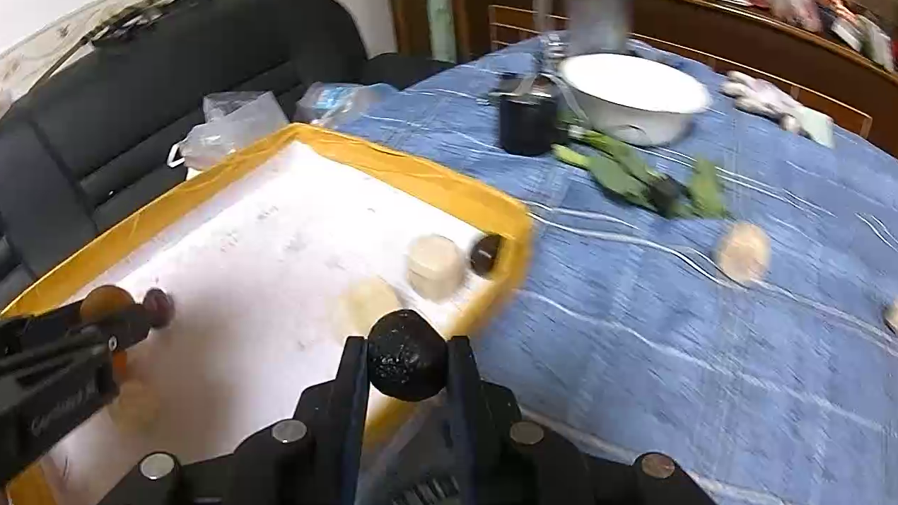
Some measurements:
the dark rough-skinned fruit at (407, 356) span across - 21 mm
the blue tablecloth at (727, 376) range from camera - 184 mm
the dark rough-skinned fruit at (407, 356) depth estimate - 110 mm
